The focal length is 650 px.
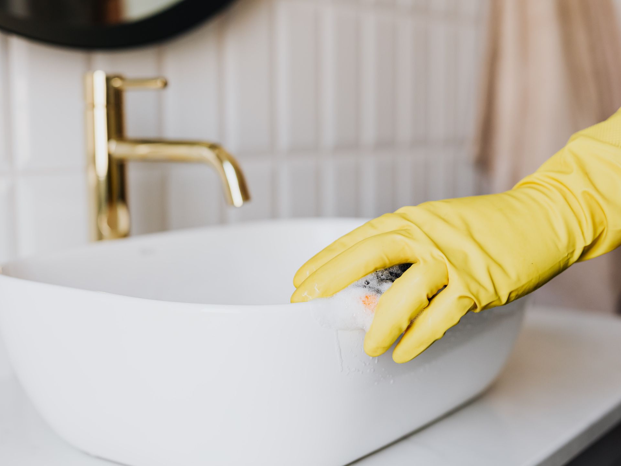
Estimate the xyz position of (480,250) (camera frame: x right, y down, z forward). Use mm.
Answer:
(104, 11, 398)

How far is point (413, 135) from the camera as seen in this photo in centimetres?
115

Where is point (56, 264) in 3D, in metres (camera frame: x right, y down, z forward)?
(-0.21, 0.03, 0.55)

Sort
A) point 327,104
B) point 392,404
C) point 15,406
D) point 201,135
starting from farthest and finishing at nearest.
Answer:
point 327,104 → point 201,135 → point 15,406 → point 392,404

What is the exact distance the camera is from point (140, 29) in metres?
0.73

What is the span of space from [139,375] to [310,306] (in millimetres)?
106

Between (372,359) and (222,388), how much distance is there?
9 cm

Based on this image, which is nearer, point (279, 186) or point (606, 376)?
point (606, 376)

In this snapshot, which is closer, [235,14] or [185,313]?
[185,313]

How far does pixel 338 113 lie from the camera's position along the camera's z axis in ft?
3.31

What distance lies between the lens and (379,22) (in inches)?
41.8

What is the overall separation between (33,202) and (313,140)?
0.42 meters

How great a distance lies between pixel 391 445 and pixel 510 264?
17 cm

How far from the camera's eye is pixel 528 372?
654 millimetres

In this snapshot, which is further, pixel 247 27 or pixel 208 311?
pixel 247 27

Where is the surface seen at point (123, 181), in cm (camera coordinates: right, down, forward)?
(-19, -5, 67)

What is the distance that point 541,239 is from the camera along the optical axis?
43 centimetres

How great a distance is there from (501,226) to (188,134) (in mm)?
507

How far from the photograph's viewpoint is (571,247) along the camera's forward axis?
0.45 meters

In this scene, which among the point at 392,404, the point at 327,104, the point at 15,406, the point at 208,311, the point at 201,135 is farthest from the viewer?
the point at 327,104

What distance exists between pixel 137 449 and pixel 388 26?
33.8 inches

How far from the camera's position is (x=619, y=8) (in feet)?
2.96

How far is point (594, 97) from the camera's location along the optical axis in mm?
909
